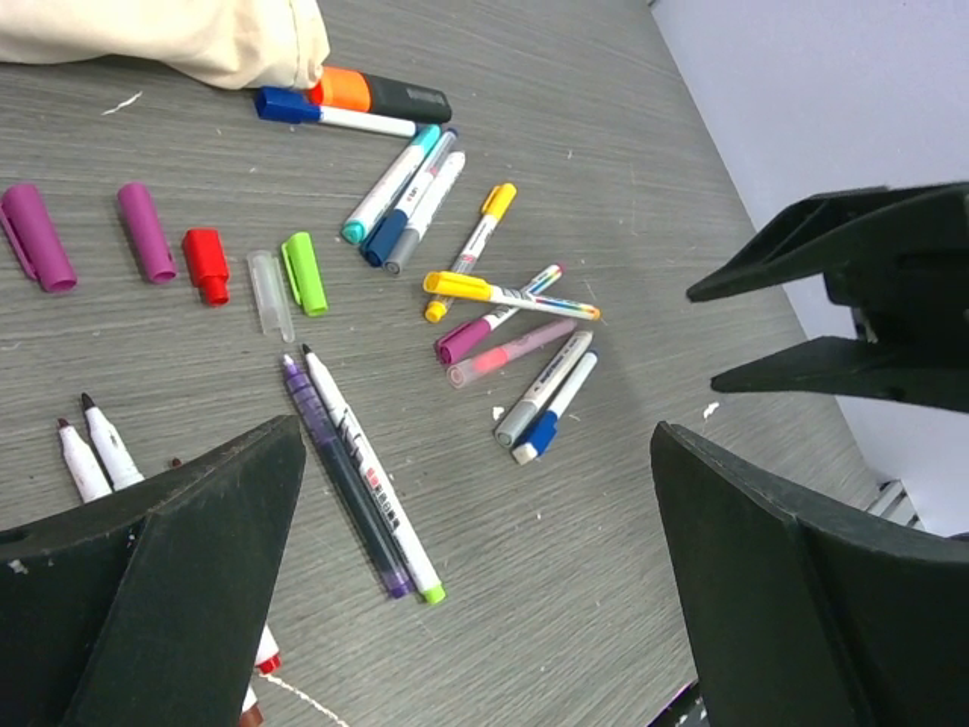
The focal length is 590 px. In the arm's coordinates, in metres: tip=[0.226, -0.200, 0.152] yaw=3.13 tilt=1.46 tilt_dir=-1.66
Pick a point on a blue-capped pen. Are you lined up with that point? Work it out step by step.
Blue-capped pen: at (536, 439)
Going straight down, the gripper lands at: (276, 543)
Error right in the picture ≈ 0.130 m
Error up in the picture ≈ 0.077 m
Picture right, in the arm's axes = (cos(yaw), sin(yaw)) = (cos(3.13), sin(3.13)) = (-1.000, 0.012)
Picture up, in the arm's axes = (-sin(yaw), cos(yaw)) = (-0.012, -1.000)
Move = error right * picture right + error up * picture up = 0.130 * (-1.000, 0.012) + 0.077 * (-0.012, -1.000) = (-0.131, -0.075) m
Target = tip + move = (0.226, -0.200) + (-0.131, -0.075) = (0.095, -0.275) m
Distance to move = sqrt((-0.131)^2 + (-0.075)^2) = 0.151 m
Lined up (within 0.02 m)? 0.151 >= 0.02, so no
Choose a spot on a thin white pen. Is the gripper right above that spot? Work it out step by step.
Thin white pen: at (374, 476)
Going straight down, the gripper lands at: (276, 543)
Error right in the picture ≈ 0.035 m
Error up in the picture ≈ 0.033 m
Picture right, in the arm's axes = (cos(yaw), sin(yaw)) = (cos(3.13), sin(3.13)) = (-1.000, 0.012)
Picture up, in the arm's axes = (-sin(yaw), cos(yaw)) = (-0.012, -1.000)
Move = error right * picture right + error up * picture up = 0.035 * (-1.000, 0.012) + 0.033 * (-0.012, -1.000) = (-0.035, -0.033) m
Target = tip + move = (0.226, -0.200) + (-0.035, -0.033) = (0.191, -0.233) m
Distance to move = sqrt((-0.035)^2 + (-0.033)^2) = 0.048 m
Lined up (within 0.02 m)? 0.048 >= 0.02, so no
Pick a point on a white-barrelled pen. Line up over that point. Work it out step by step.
White-barrelled pen: at (82, 462)
Going straight down, the gripper lands at: (276, 543)
Error right in the picture ≈ -0.076 m
Error up in the picture ≈ 0.013 m
Picture right, in the arm's axes = (cos(yaw), sin(yaw)) = (cos(3.13), sin(3.13)) = (-1.000, 0.012)
Picture up, in the arm's axes = (-sin(yaw), cos(yaw)) = (-0.012, -1.000)
Move = error right * picture right + error up * picture up = -0.076 * (-1.000, 0.012) + 0.013 * (-0.012, -1.000) = (0.076, -0.014) m
Target = tip + move = (0.226, -0.200) + (0.076, -0.014) = (0.302, -0.214) m
Distance to move = sqrt(0.076^2 + (-0.014)^2) = 0.077 m
Lined up before moving (within 0.02 m)? 0.077 >= 0.02, so no
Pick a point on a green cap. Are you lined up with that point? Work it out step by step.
Green cap: at (297, 249)
Going straight down, the gripper lands at: (276, 543)
Error right in the picture ≈ -0.023 m (measured parallel to the ground, though from here the point appears right of the landing spot)
Error up in the picture ≈ 0.136 m
Picture right, in the arm's axes = (cos(yaw), sin(yaw)) = (cos(3.13), sin(3.13)) = (-1.000, 0.012)
Picture up, in the arm's axes = (-sin(yaw), cos(yaw)) = (-0.012, -1.000)
Move = error right * picture right + error up * picture up = -0.023 * (-1.000, 0.012) + 0.136 * (-0.012, -1.000) = (0.021, -0.136) m
Target = tip + move = (0.226, -0.200) + (0.021, -0.136) = (0.247, -0.336) m
Distance to move = sqrt(0.021^2 + (-0.136)^2) = 0.138 m
Lined up (within 0.02 m)? 0.138 >= 0.02, so no
